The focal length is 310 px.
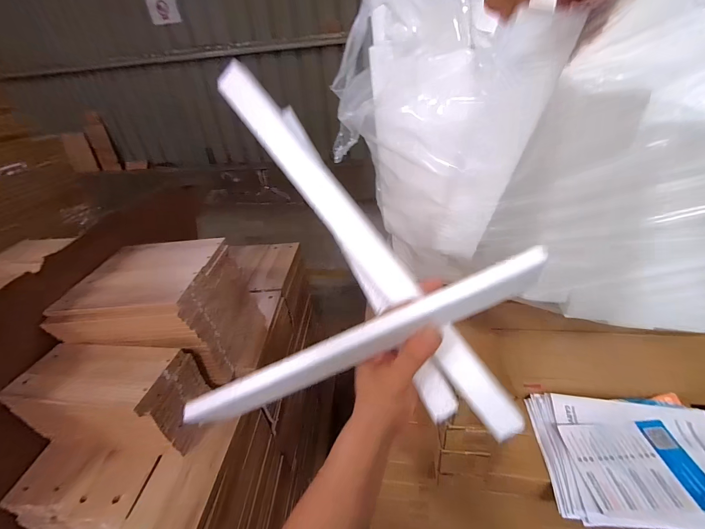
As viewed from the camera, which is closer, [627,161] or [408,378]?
[408,378]

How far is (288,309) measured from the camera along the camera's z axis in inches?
43.52

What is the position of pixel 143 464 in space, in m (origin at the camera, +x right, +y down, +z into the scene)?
(-0.413, 0.395, 0.612)

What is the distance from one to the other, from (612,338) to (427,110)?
67.9 centimetres

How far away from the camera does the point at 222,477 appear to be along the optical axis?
602 millimetres

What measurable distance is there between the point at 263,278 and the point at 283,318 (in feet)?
0.581

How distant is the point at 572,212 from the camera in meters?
0.305

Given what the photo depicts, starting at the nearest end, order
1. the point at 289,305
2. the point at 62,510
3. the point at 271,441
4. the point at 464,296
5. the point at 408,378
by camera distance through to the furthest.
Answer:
the point at 464,296, the point at 408,378, the point at 62,510, the point at 271,441, the point at 289,305

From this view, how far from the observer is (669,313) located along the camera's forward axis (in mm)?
332

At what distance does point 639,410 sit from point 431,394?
2.240 feet

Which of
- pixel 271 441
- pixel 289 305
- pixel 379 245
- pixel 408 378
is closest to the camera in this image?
pixel 408 378

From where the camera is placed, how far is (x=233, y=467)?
66.1cm

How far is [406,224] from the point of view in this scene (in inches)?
14.50

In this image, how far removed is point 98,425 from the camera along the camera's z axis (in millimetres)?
660

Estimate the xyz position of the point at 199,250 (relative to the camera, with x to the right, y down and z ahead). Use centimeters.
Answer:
(-43.5, -4.0, 88.1)

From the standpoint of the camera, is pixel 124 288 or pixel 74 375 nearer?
pixel 74 375

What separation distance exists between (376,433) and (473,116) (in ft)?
0.909

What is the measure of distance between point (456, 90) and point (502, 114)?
0.043m

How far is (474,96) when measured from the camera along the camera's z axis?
257mm

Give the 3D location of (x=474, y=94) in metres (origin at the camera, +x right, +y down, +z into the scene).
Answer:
(0.101, -0.141, 0.257)

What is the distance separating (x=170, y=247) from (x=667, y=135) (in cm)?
97.0

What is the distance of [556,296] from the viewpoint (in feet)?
1.151

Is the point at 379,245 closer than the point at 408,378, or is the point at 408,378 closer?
the point at 408,378
